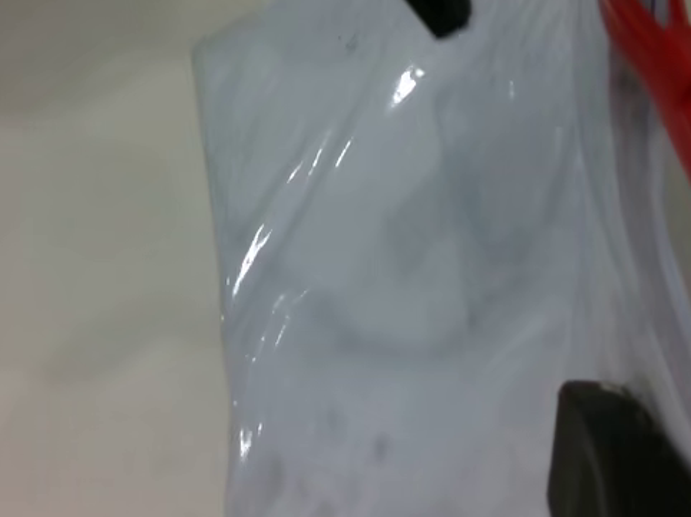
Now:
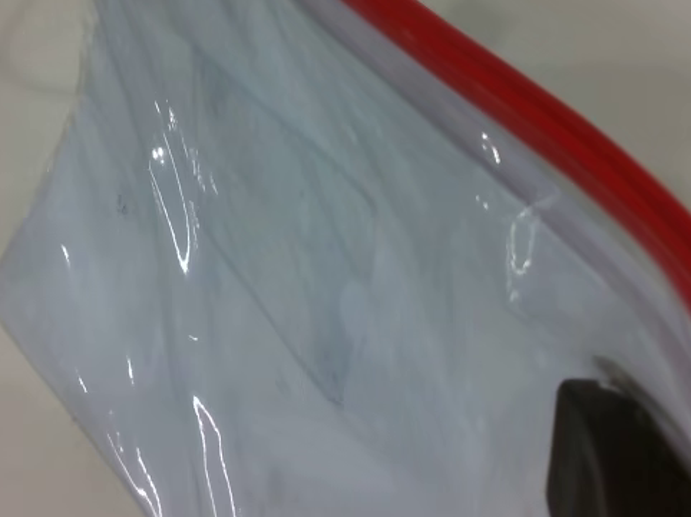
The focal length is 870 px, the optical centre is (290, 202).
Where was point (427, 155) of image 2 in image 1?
out of view
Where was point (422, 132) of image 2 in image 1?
out of view
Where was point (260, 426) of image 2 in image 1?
out of view
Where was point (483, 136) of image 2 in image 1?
out of view
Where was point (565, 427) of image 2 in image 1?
on the gripper
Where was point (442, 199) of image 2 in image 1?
out of view
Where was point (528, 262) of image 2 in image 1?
out of view
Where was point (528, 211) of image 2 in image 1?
out of view
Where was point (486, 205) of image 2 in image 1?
out of view
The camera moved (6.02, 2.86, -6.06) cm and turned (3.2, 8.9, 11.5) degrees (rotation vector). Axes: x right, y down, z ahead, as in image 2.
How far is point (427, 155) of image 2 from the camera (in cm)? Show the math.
Same point in image 1: out of view, so can't triangulate
Depth by eye ≈ 33.6 cm
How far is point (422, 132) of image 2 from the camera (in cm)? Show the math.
Same point in image 1: out of view, so can't triangulate
Depth by eye ≈ 34.0 cm
